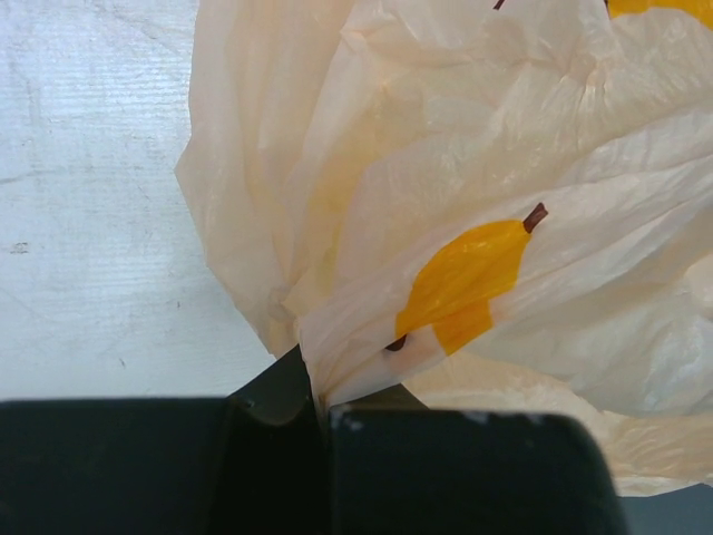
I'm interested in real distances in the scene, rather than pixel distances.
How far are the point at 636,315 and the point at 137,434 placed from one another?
0.865 ft

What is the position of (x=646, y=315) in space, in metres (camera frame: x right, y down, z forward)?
(0.158, 0.023, 0.234)

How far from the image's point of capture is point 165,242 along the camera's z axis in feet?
0.788

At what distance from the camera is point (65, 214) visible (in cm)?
22.6

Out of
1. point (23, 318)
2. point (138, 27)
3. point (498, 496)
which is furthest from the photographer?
point (23, 318)

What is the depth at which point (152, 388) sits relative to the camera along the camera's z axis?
0.854 feet

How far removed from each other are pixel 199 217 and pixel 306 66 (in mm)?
99

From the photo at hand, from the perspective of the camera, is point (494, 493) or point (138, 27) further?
point (138, 27)

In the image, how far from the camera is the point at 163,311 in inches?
9.83

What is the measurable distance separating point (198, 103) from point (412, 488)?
236 mm

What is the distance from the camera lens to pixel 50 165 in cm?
21.9

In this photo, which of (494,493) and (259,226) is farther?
(259,226)

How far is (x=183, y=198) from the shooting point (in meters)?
0.236

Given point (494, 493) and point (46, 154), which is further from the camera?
point (46, 154)

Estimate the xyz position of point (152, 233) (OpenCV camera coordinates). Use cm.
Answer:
(-11.0, -2.1, 23.7)

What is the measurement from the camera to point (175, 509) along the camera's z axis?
32mm

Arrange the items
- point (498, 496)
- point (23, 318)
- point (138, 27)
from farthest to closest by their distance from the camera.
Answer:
1. point (23, 318)
2. point (138, 27)
3. point (498, 496)

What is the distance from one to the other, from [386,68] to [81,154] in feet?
0.536

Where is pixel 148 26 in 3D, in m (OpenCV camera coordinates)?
(-0.101, -0.121, 0.212)

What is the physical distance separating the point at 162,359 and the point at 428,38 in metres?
0.235

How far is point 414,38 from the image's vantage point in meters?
0.232

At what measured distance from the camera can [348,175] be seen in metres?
0.230

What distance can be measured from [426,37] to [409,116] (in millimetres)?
42
